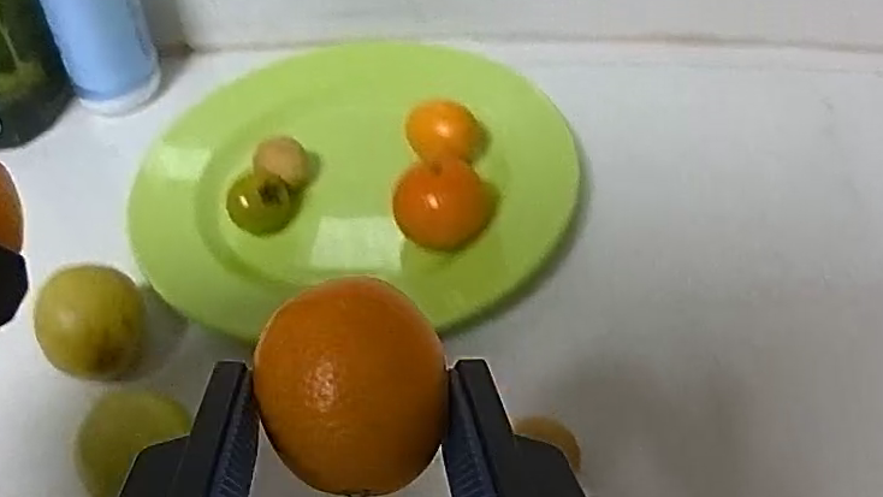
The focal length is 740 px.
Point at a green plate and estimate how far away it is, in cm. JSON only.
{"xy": [348, 100], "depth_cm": 42.2}
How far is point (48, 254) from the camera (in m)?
0.373
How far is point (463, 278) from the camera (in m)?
0.303
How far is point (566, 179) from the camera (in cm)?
32.9
